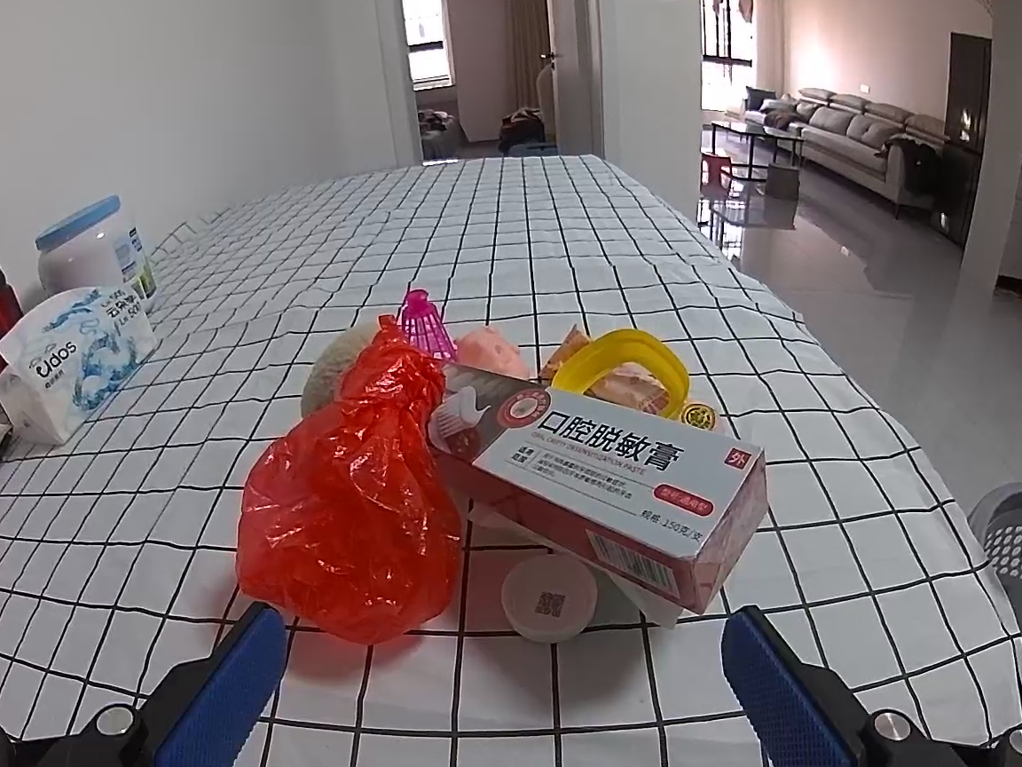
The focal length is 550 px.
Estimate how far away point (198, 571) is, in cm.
25.7
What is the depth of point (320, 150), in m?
1.618
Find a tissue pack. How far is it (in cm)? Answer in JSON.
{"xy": [78, 343], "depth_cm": 37.0}
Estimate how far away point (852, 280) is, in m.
2.252
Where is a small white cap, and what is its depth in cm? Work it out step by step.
Pixel: (551, 592)
Opposite edges: (501, 598), (596, 598)
Size in the image = 596 - 501 = 95 px
Actual size ~ 4.2 cm
Depth = focal length * actual size / size in the image = 550 * 4.2 / 95 = 24.3 cm
